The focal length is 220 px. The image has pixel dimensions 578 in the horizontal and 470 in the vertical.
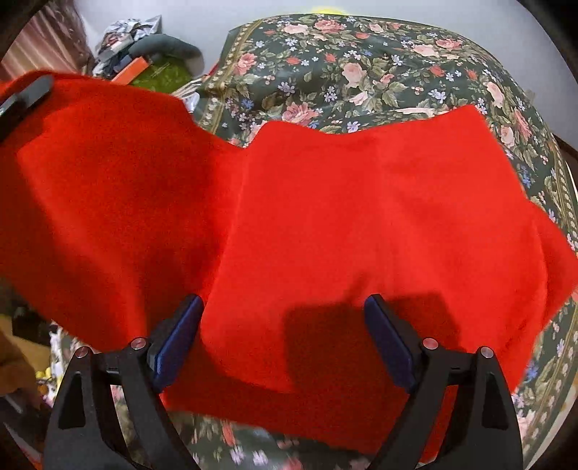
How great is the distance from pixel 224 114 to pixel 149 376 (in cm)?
41.6

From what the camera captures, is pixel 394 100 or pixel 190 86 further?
pixel 190 86

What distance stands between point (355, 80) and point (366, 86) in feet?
0.087

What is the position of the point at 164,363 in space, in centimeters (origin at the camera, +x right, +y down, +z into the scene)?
(-4.3, 4.5, 6.4)

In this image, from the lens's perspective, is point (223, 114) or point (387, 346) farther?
point (223, 114)

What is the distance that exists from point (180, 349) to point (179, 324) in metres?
0.011

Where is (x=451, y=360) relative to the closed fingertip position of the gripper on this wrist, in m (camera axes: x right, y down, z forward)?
(0.061, 0.008, -0.075)

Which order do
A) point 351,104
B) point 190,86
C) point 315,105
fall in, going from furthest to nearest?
point 190,86, point 315,105, point 351,104

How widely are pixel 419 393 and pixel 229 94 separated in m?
0.441

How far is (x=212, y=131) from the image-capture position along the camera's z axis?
0.363 metres

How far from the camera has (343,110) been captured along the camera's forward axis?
28.8 cm

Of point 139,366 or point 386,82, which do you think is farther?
point 386,82

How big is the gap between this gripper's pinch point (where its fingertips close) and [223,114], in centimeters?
37.0

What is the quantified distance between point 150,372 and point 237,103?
405mm

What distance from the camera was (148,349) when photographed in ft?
0.212

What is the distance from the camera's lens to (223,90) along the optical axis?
327 mm

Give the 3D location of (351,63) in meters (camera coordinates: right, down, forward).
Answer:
(0.117, -0.298, 0.275)

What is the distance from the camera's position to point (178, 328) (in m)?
0.082

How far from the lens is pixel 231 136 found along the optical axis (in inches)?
14.62

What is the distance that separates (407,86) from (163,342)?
381 mm

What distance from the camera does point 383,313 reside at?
0.291 ft

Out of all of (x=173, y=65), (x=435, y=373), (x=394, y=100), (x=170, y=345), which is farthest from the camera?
(x=173, y=65)

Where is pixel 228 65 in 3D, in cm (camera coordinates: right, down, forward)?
(-10.4, -33.1, 32.0)

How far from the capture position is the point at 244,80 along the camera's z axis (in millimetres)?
305

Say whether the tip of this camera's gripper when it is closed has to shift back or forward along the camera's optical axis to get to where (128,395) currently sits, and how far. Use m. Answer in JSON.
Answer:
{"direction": "back", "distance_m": 0.088}

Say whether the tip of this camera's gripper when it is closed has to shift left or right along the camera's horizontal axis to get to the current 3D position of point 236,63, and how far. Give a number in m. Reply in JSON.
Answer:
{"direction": "left", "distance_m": 0.087}

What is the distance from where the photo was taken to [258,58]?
0.298 m
